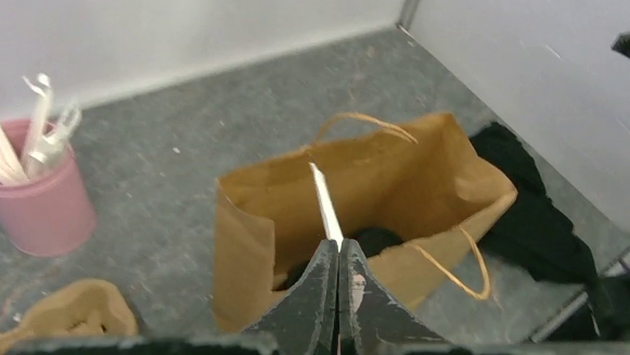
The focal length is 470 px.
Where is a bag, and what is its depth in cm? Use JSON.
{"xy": [412, 184], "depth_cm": 54.7}
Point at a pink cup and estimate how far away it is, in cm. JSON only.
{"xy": [41, 207], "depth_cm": 55.3}
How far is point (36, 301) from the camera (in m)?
0.585
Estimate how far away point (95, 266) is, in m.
0.628
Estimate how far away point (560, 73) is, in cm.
91.4
